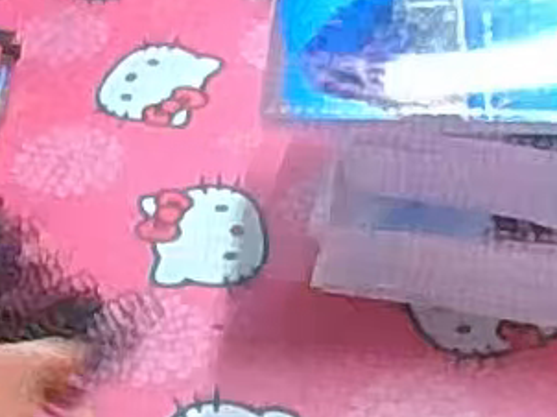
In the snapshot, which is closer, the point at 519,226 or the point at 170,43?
the point at 519,226

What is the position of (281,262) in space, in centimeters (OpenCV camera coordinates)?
(0.2, 3.1, 66.3)

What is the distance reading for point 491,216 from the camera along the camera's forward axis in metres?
0.59

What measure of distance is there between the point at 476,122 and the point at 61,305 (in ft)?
0.80

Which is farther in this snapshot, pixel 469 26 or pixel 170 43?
pixel 170 43

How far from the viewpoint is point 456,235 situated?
0.60 meters

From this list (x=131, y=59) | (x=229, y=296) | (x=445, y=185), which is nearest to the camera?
(x=445, y=185)

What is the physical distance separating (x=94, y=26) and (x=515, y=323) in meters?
0.38

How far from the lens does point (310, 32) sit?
58.7 centimetres

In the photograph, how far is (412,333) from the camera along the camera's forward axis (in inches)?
24.53

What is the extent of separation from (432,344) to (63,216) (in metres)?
0.23

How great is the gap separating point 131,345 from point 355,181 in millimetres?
146

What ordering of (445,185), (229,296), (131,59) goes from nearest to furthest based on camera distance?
(445,185), (229,296), (131,59)

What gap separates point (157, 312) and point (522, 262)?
196 mm

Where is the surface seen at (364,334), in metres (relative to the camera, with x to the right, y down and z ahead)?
(0.046, 0.068, 0.624)

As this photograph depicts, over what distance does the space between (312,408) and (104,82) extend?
0.30 metres

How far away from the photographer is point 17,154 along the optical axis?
72.9 cm

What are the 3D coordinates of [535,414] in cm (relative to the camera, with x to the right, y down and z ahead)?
(12.8, 10.2, 58.3)

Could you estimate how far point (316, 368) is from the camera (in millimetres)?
608

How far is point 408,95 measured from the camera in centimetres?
55.6

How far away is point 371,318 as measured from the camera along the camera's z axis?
24.88 inches

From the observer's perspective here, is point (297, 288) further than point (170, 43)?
No

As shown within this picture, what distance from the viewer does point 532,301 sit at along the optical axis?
0.62m
